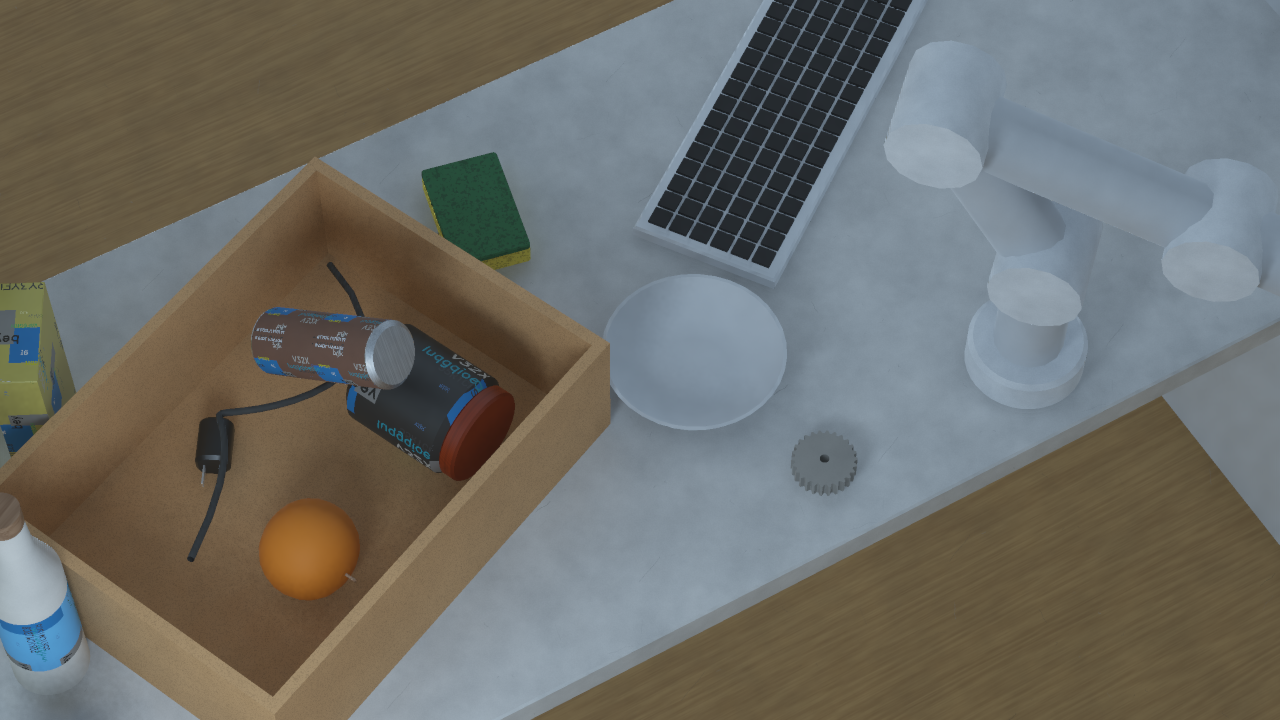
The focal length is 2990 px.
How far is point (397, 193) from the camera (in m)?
2.552
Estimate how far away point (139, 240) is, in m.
2.524
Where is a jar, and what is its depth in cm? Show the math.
Location: (438, 410)
Edge pixels: (401, 450), (462, 357)
Size in the image = √((462 − 401)² + (450 − 357)²) = 111 px
True size ≈ 8.6 cm
Depth = focal length × true size / size in the image = 2990 × 8.6 / 111 = 231.7 cm
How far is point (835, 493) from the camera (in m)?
2.392
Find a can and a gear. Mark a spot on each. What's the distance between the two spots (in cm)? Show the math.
Can: pixel (333, 347), depth ≈ 226.5 cm
Gear: pixel (824, 463), depth ≈ 239.2 cm
Difference in the image plane ≈ 39.1 cm
Depth difference = 239.2 − 226.5 = 12.7 cm
Straight-line distance = √(difference in the image plane² + depth difference²) = √(39.1² + 12.7²) = 41.1 cm
